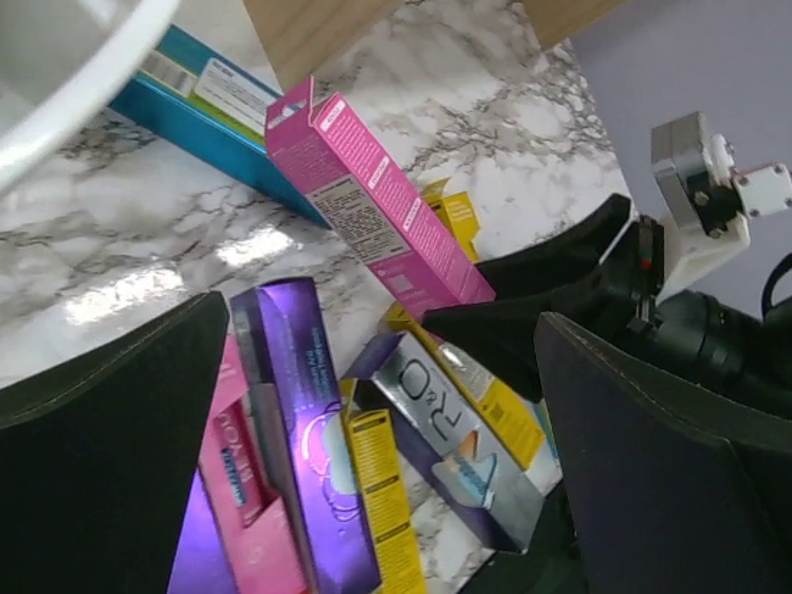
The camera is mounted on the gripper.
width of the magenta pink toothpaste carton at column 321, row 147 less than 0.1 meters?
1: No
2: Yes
2: Yes
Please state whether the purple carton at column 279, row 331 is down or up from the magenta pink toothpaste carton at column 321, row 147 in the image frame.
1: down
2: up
1: down
